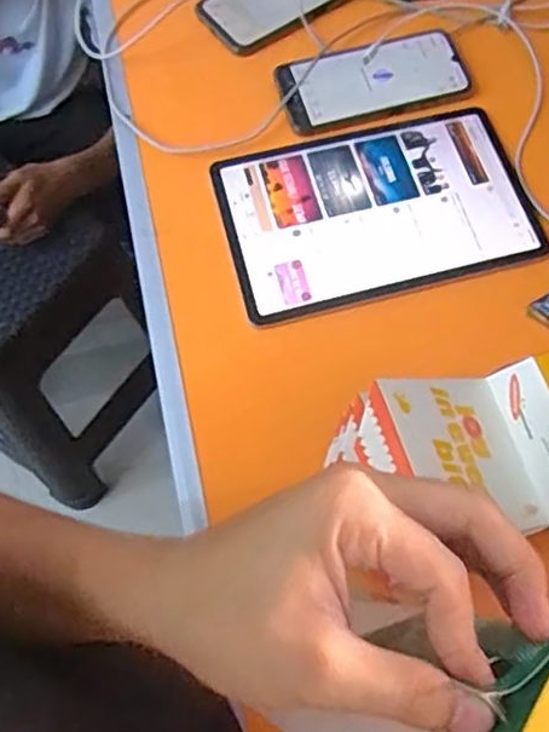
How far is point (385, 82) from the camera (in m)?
0.680
